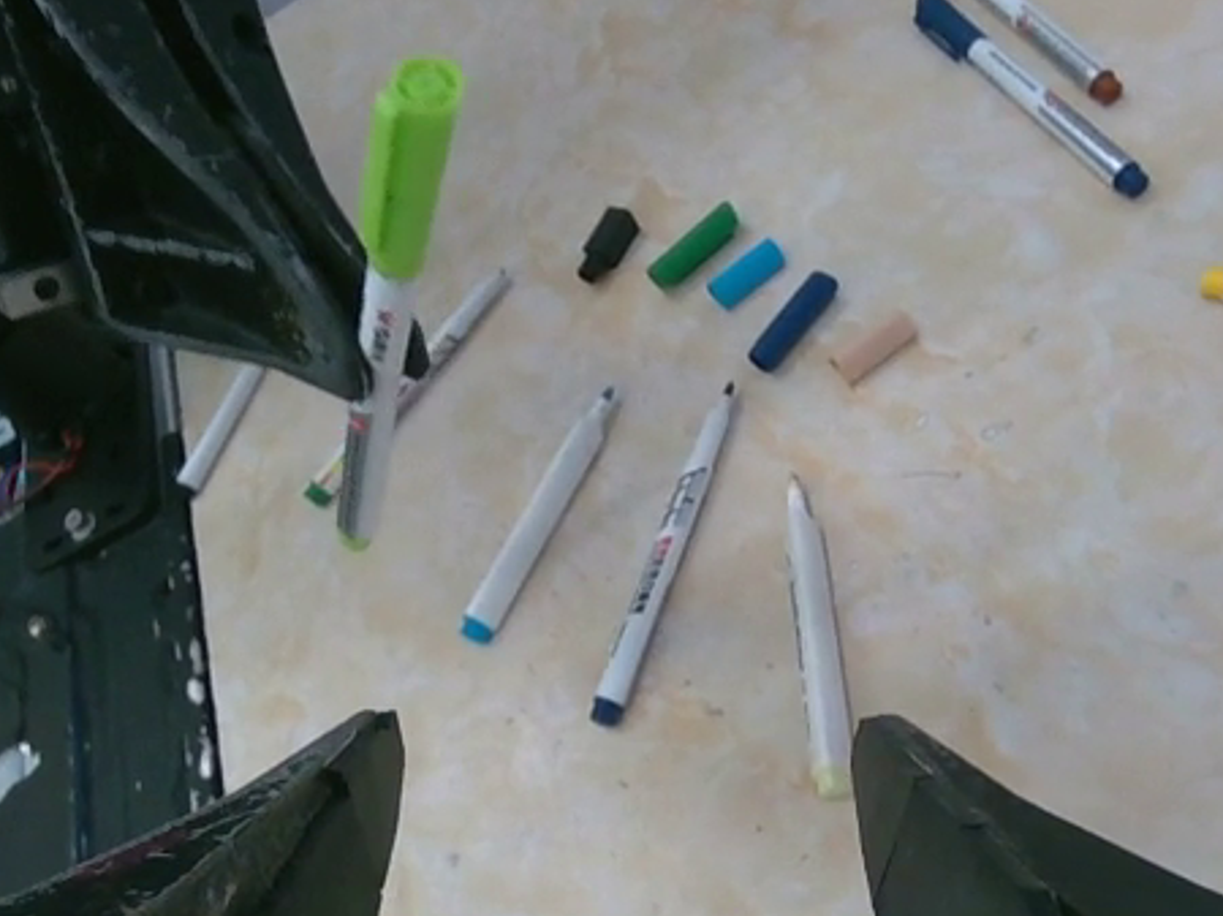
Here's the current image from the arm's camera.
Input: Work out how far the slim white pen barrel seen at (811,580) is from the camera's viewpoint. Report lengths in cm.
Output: ~34.5 cm
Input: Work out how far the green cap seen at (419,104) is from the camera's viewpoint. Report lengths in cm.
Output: ~17.4 cm
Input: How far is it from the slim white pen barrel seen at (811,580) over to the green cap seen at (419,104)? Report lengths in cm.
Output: ~20.7 cm
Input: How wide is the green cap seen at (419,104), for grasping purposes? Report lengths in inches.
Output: ~0.5 in
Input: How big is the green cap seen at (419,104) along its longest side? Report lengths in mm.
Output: ~39 mm
